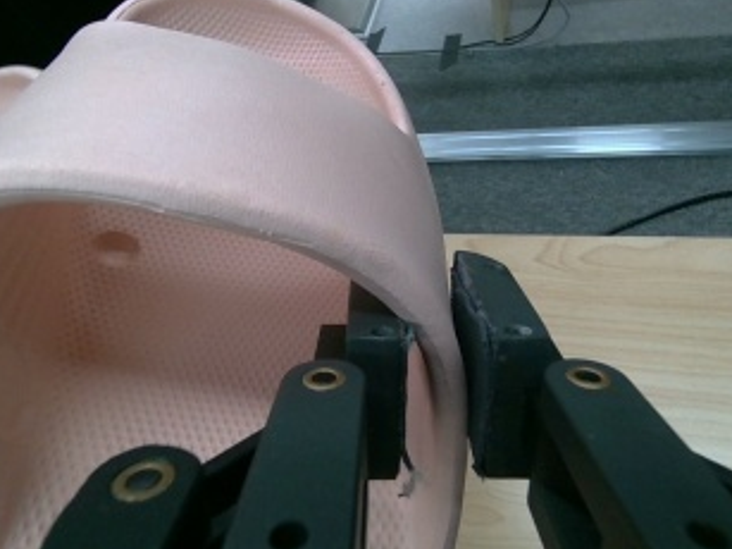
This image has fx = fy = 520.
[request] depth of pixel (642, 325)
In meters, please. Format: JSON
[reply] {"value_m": 0.320}
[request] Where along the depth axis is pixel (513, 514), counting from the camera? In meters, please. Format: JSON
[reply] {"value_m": 0.292}
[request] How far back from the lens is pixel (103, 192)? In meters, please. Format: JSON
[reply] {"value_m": 0.073}
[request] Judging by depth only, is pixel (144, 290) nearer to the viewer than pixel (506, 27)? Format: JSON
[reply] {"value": true}
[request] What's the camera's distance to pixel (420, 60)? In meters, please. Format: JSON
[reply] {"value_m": 1.501}
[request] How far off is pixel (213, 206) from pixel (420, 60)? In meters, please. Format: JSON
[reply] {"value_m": 1.565}
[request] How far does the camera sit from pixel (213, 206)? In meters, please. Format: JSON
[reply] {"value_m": 0.074}
